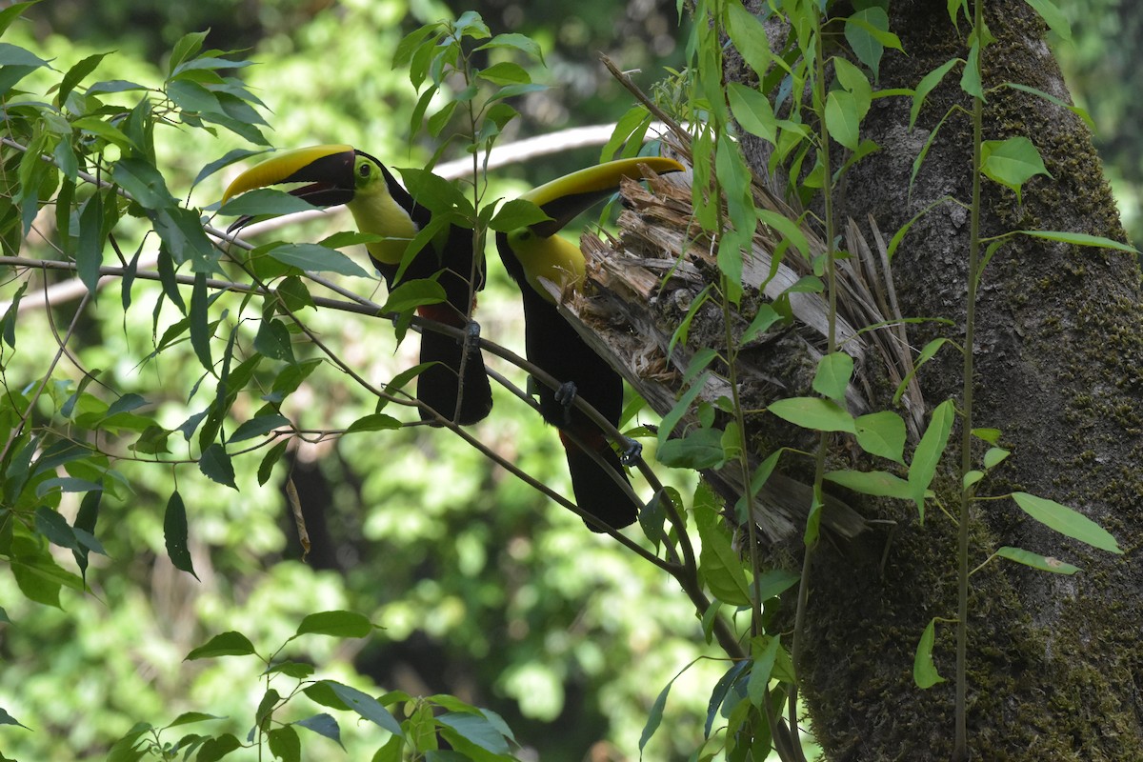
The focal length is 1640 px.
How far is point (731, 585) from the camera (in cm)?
144.1
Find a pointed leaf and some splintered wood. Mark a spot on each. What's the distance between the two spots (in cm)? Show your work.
Pointed leaf: at (1067, 521), depth ≈ 128.8 cm
Splintered wood: at (766, 361), depth ≈ 156.7 cm
Offset in the image plane ≈ 24.0 cm
Depth offset = 156.7 − 128.8 = 27.9 cm
Total distance = √(offset in the image plane² + depth offset²) = √(24.0² + 27.9²) = 36.8 cm
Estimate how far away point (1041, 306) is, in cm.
164.6
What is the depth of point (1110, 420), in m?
1.615
